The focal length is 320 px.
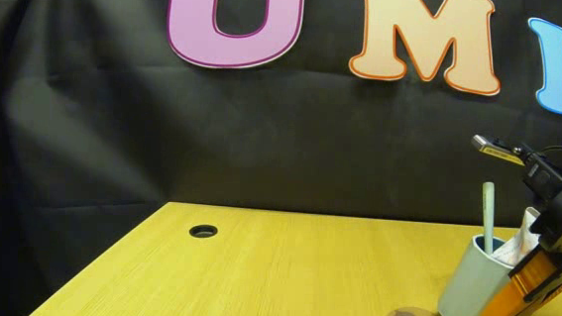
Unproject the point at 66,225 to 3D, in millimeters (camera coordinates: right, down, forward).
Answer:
(-504, 153, 606)

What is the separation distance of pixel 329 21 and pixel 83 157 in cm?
58.3

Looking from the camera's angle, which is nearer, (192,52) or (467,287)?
(467,287)

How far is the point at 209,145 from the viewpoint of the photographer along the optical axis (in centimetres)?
62.3

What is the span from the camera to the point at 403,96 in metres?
0.589

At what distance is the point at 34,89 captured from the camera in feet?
1.747

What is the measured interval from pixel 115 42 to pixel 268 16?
30.9cm

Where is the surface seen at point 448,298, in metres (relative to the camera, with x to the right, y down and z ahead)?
(0.190, 0.171, 0.286)

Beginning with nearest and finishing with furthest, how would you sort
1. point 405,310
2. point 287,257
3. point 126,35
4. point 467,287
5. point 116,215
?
point 467,287
point 405,310
point 287,257
point 126,35
point 116,215

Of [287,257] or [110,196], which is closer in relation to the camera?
[287,257]

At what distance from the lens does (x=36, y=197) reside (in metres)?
0.576

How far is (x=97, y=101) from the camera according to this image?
57.6cm

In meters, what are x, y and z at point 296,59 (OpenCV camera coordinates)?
(0.028, -0.212, 0.574)

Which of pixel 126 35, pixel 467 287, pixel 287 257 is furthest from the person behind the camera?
pixel 126 35

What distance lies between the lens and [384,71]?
0.576m

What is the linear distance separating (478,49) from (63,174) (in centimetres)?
94.0

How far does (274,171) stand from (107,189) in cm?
36.5

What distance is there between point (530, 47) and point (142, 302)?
0.946 m

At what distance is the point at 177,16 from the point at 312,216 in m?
0.542

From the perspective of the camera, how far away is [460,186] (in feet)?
2.070

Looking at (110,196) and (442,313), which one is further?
(110,196)

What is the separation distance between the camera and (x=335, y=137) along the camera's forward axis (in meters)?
0.616

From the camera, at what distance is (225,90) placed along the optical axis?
1.939 ft
